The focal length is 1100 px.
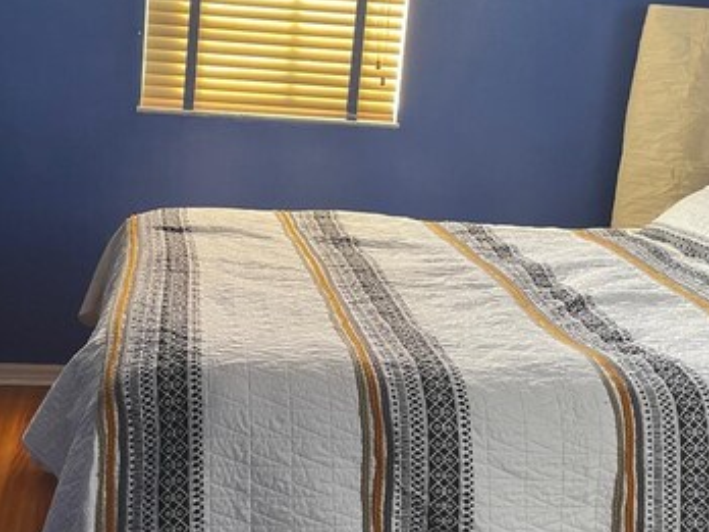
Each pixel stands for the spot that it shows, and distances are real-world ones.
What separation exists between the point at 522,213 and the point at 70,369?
2.09 meters

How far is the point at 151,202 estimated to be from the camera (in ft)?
11.4

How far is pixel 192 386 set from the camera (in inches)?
69.2

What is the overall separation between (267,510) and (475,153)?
2.11 m

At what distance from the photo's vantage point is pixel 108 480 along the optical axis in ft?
5.62

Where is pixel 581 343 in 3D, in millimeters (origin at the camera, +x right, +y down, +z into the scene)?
(411, 139, 2072)

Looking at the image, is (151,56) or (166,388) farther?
(151,56)

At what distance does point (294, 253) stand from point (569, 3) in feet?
4.99

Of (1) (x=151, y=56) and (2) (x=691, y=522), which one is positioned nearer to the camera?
(2) (x=691, y=522)

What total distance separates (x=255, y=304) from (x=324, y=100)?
1.52 m

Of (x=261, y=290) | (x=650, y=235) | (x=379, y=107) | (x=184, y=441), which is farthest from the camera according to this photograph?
(x=379, y=107)

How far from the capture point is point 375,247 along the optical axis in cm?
275

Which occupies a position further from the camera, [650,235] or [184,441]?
[650,235]

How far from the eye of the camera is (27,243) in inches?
134

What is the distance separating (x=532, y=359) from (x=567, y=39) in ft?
6.29

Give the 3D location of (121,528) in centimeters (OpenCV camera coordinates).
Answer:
(-36, 41, 172)

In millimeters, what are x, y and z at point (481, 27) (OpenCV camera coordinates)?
(407, -763, 3530)

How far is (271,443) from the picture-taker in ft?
5.74

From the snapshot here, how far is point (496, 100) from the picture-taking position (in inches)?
142

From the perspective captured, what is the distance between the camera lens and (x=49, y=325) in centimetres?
349

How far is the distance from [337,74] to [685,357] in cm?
179

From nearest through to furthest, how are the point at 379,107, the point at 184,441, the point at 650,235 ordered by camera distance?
the point at 184,441
the point at 650,235
the point at 379,107

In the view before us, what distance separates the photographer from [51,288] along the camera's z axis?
3463 mm
